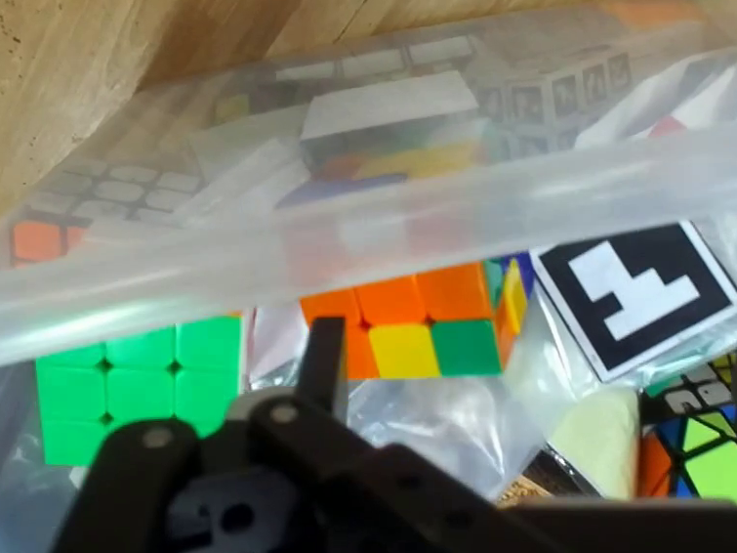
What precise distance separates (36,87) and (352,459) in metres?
0.36

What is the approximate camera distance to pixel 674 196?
0.424 ft

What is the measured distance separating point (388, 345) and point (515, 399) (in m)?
0.12

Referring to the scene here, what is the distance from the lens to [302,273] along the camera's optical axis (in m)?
0.13

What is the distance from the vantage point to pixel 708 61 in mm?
236

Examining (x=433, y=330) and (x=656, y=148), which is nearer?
(x=656, y=148)

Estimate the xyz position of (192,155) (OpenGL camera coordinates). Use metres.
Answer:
(-0.064, 0.044, -0.265)

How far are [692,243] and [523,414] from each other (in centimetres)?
9.9

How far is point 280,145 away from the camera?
0.765ft

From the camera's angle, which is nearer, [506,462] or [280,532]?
[280,532]

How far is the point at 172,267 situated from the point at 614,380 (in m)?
0.16

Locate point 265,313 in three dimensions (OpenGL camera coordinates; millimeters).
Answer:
(-36, -13, -253)

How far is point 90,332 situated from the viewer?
135mm

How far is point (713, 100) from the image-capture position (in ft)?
0.76

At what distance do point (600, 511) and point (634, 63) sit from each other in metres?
0.20

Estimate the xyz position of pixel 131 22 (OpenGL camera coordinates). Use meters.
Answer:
(-0.121, 0.130, -0.371)

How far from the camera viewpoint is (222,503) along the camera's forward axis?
11.4 centimetres

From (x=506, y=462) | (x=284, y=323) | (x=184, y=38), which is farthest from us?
(x=184, y=38)

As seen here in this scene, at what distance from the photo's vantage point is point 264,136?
0.24 metres

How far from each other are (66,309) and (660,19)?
0.942 ft

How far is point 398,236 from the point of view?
13.3 centimetres

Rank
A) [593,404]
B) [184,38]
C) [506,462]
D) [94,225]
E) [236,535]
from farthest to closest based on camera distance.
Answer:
[184,38], [593,404], [506,462], [94,225], [236,535]

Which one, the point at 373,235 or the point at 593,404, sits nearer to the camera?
the point at 373,235
